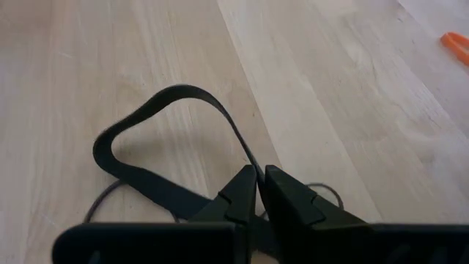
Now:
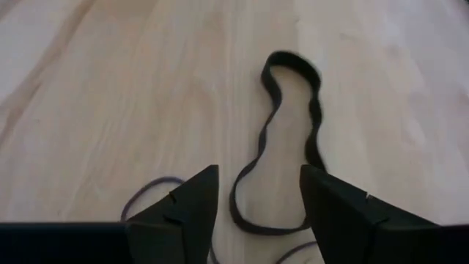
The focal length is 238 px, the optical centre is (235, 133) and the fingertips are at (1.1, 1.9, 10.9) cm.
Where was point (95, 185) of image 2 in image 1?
[45, 216]
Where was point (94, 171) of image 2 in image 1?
[39, 205]
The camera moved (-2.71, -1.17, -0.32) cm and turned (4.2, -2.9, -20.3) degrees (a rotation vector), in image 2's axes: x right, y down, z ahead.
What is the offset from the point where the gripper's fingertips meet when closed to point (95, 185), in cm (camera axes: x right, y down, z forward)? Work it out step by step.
In image 1: (45, 216)
Lens distortion: small
Corrected for the turn = (45, 216) rotated by (-4.2, 2.9, 20.3) degrees = (41, 164)
Shift in x = 41 − 95 = -54 px
Pixels from centre = 41 − 235 = -194 px
Depth = (focal length × move right − pixels from centre × move ahead) / shift = (238 × (-2.71) − (-194) × (-0.32)) / (-54) = (-644.98 − 62.08) / (-54) = -707.06 / (-54) = 13.1 cm
Right of the camera = (x − centre x) × depth / focal length = (95 − 235) × 13.1 / 238 = -7.7 cm
Down from the camera = (y − centre y) × depth / focal length = (185 − 133) × 13.1 / 238 = 2.9 cm
Offset = (right, down, depth) − fingertips = (-7.7, 2.9, 13.1) − (1.1, 1.9, 10.9) = (-8.8, 1.0, 2.2) cm
Between the fingers? no
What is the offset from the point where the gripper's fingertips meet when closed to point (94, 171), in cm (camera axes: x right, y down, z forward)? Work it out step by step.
In image 1: (39, 205)
Lens distortion: small
Corrected for the turn = (39, 205) rotated by (-4.2, 2.9, 20.3) degrees = (41, 151)
Shift in x = 41 − 94 = -53 px
Pixels from centre = 41 − 235 = -194 px
Depth = (focal length × move right − pixels from centre × move ahead) / shift = (238 × (-2.71) − (-194) × (-0.32)) / (-53) = (-644.98 − 62.08) / (-53) = -707.06 / (-53) = 13.3 cm
Right of the camera = (x − centre x) × depth / focal length = (94 − 235) × 13.3 / 238 = -7.9 cm
Down from the camera = (y − centre y) × depth / focal length = (171 − 133) × 13.3 / 238 = 2.1 cm
Offset = (right, down, depth) − fingertips = (-7.9, 2.1, 13.3) − (1.1, 1.9, 10.9) = (-9.0, 0.2, 2.4) cm
Between the fingers? no
